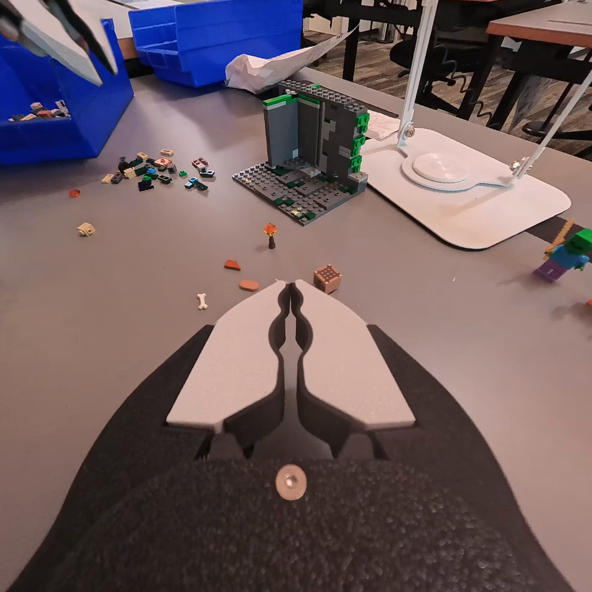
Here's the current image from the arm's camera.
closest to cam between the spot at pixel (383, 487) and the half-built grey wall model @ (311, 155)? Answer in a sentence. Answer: Out of the spot at pixel (383, 487) and the half-built grey wall model @ (311, 155), closest to the camera is the spot at pixel (383, 487).
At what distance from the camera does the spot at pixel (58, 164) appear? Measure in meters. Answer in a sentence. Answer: The spot at pixel (58, 164) lies at roughly 0.349 m from the camera.
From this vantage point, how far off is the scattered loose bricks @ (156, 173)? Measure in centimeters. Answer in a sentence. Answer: Looking through the camera, the scattered loose bricks @ (156, 173) is about 32.2 cm away.
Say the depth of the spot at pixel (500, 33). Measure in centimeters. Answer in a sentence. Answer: From the lens, the spot at pixel (500, 33) is about 109.7 cm away.
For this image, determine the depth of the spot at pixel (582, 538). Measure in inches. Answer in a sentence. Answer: The spot at pixel (582, 538) is at a depth of 4.7 in.
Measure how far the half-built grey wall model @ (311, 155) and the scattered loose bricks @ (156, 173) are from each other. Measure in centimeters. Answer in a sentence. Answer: The estimated distance from the scattered loose bricks @ (156, 173) to the half-built grey wall model @ (311, 155) is 19.3 cm.
